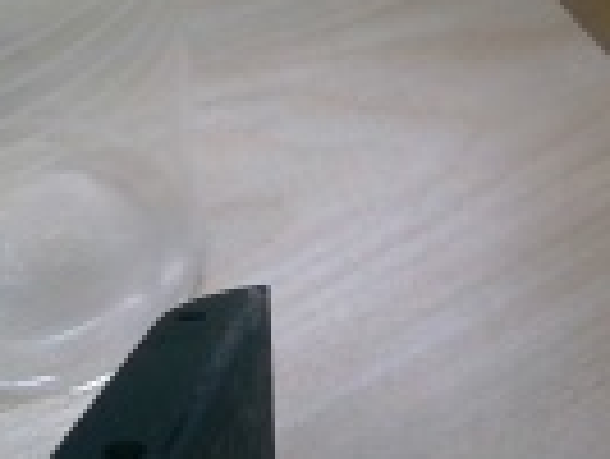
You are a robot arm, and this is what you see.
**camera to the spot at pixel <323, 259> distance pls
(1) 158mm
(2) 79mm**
1

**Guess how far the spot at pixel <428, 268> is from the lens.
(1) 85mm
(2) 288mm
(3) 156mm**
3

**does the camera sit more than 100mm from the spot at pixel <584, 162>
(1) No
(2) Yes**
2

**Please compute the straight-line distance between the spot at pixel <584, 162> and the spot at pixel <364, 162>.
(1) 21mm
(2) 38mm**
2

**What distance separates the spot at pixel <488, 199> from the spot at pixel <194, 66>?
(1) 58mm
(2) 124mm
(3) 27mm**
1

